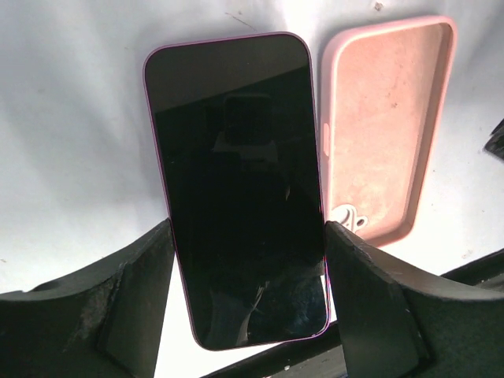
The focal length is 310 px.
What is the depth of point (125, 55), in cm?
12.9
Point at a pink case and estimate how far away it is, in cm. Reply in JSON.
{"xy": [386, 72], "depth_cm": 17.1}
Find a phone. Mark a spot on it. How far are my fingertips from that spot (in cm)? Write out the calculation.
Where the fingertips would meet: pixel (250, 228), depth ≈ 14.9 cm
Phone: pixel (231, 100), depth ≈ 13.2 cm
Forward = object depth - fingertip depth = 13.2 - 14.9 = -1.7 cm
Right of the fingertips ≈ -0.8 cm
Down from the fingertips ≈ -5.7 cm
Straight-line distance = sqrt(forward^2 + right^2 + down^2) = sqrt((-1.7)^2 + (-0.8)^2 + (-5.7)^2) = 6.0 cm
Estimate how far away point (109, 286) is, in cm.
7.9
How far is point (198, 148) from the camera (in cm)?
13.6
